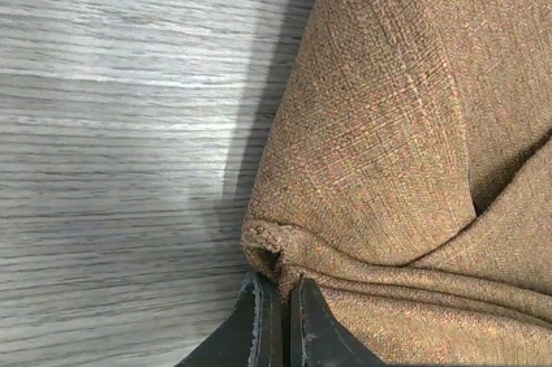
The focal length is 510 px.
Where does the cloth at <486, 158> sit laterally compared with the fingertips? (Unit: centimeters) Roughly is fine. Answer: With respect to the gripper tips, the lateral displacement of the cloth at <486, 158> is 7 cm right.
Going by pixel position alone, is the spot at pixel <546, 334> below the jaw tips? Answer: Yes.
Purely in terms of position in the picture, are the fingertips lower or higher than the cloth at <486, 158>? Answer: The fingertips are lower in the picture.
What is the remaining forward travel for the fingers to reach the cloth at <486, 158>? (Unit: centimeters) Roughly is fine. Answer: Ignoring sideways offset, the cloth at <486, 158> is ahead of the fingertips along the tool axis by 5 cm.
